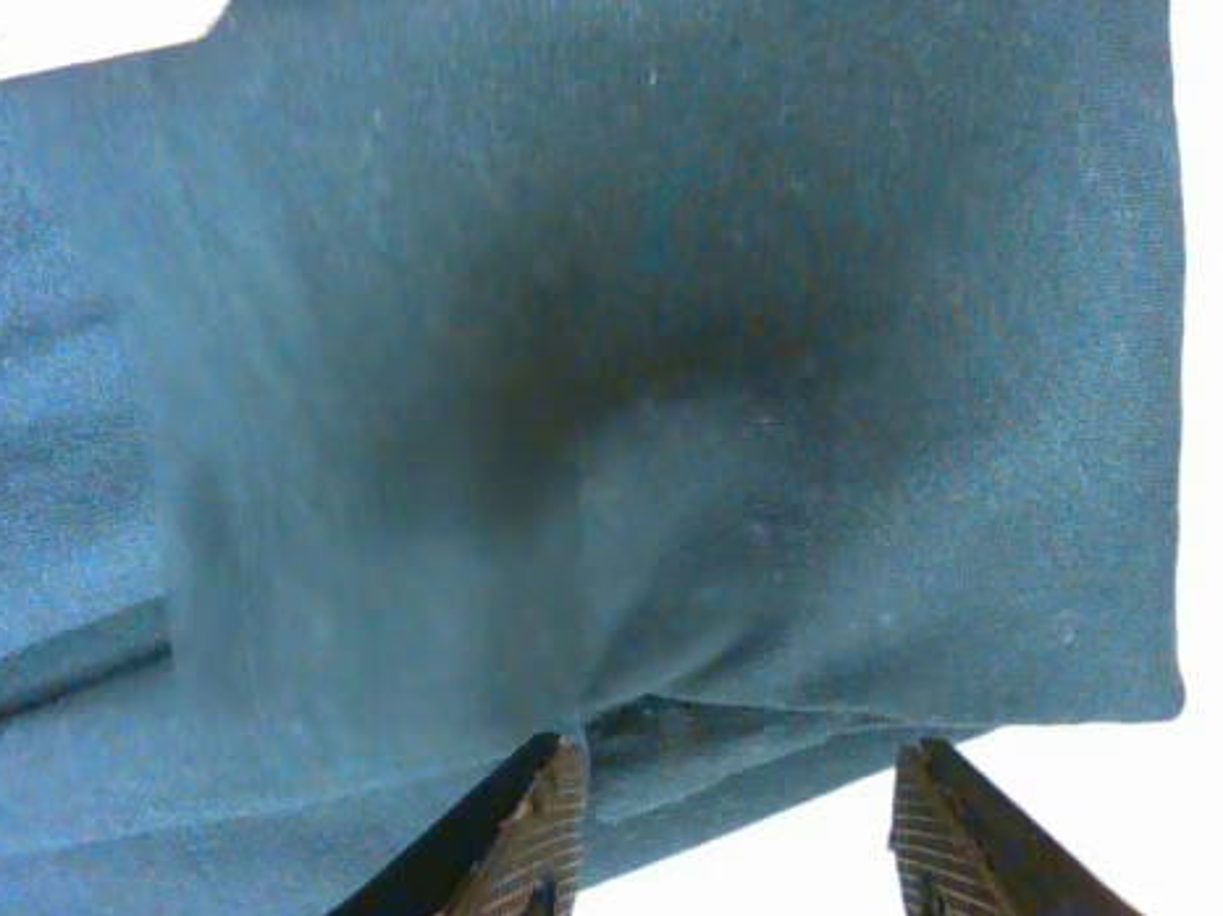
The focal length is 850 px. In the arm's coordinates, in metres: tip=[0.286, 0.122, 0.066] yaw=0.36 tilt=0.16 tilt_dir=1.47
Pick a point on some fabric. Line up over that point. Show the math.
Fabric: at (541, 363)
Where the gripper would land: (711, 550)
Offset right in the picture ≈ -0.031 m
Offset up in the picture ≈ 0.035 m
Picture right, in the arm's axes = (cos(yaw), sin(yaw)) = (cos(0.36), sin(0.36)) = (0.936, 0.352)
Picture up, in the arm's axes = (-sin(yaw), cos(yaw)) = (-0.352, 0.936)
Move = offset right × picture right + offset up × picture up = -0.031 × (0.936, 0.352) + 0.035 × (-0.352, 0.936) = (-0.041, 0.022) m
Target = tip + move = (0.286, 0.122) + (-0.041, 0.022) = (0.245, 0.144) m
Length of the move = √((-0.041)² + 0.022²) = 0.047 m
Lined up before the move (within 0.02 m)? 0.047 ≥ 0.02, so no
